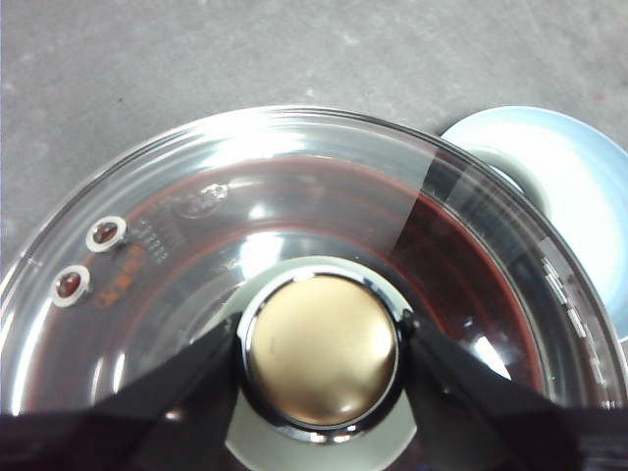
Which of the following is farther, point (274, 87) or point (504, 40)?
point (504, 40)

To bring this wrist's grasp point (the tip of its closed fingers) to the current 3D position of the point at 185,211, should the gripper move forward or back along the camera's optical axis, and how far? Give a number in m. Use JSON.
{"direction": "forward", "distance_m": 0.076}

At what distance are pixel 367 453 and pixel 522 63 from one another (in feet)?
1.359

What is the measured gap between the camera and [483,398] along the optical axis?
3.27 inches

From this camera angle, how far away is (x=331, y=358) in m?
0.115

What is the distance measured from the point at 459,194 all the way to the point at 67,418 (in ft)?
0.612

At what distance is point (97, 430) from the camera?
0.063 m

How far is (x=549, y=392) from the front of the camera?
182 millimetres

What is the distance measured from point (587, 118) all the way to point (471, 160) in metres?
0.267

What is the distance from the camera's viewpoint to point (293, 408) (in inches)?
4.38

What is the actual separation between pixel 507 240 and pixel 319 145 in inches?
3.84

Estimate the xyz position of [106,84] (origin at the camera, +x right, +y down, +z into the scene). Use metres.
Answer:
(-0.178, -0.125, 0.371)

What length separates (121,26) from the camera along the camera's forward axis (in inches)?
15.59

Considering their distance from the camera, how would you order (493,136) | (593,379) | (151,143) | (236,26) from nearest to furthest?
(593,379) < (151,143) < (493,136) < (236,26)

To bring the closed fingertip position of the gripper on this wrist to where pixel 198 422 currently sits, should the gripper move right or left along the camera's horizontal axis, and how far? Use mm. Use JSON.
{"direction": "left", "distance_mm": 27}

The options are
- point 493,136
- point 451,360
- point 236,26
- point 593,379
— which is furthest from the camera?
point 236,26

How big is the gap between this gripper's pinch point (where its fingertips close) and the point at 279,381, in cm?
2.4

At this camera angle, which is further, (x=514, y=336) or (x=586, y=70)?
(x=586, y=70)

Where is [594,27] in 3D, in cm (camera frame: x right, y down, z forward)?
(27.7, -21.2, 45.2)

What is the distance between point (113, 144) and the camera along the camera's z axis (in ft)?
1.148

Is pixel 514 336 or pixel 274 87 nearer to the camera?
pixel 514 336

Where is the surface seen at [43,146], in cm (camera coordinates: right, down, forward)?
(-21.4, -6.9, 34.6)

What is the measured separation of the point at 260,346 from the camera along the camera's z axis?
0.116 m

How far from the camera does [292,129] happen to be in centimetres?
21.5

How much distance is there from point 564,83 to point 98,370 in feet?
1.456

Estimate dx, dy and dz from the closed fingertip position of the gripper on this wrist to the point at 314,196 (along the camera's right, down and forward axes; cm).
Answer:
(-0.3, -4.6, 8.6)

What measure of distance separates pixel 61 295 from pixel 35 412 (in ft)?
0.152
